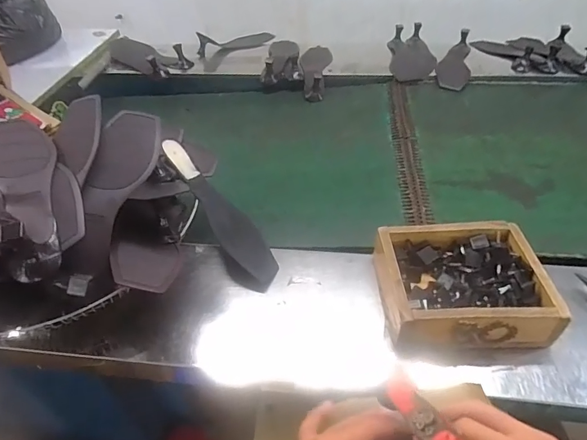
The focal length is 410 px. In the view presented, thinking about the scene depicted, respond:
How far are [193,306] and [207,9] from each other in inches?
69.13

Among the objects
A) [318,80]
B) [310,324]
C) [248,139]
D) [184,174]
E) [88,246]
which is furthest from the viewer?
[318,80]

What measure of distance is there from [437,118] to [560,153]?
9.18 inches

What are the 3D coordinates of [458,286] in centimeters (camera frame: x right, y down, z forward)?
(20.6, 8.4, 53.3)

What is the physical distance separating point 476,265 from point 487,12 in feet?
5.22

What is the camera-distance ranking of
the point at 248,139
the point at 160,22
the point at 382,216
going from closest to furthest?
1. the point at 382,216
2. the point at 248,139
3. the point at 160,22

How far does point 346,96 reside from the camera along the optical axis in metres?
1.00

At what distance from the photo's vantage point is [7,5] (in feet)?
3.46

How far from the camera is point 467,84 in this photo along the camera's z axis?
39.36 inches

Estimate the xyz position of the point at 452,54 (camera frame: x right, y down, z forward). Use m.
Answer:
(0.400, -0.418, 1.075)

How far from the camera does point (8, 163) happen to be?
0.46m

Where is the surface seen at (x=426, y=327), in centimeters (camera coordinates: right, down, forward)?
(14.3, 11.7, 46.0)

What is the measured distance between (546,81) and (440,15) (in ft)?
2.97

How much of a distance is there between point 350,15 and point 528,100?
3.577 ft

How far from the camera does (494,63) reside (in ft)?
3.43

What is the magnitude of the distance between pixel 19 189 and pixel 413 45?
41.55 inches

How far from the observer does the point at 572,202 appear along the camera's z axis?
70.1cm

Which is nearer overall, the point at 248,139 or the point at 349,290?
the point at 349,290

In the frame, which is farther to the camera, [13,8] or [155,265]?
[13,8]

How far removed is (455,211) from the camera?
69.5 cm

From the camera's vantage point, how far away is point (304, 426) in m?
0.38

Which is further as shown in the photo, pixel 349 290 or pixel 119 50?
pixel 119 50

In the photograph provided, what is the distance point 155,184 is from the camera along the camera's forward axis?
56.3 centimetres
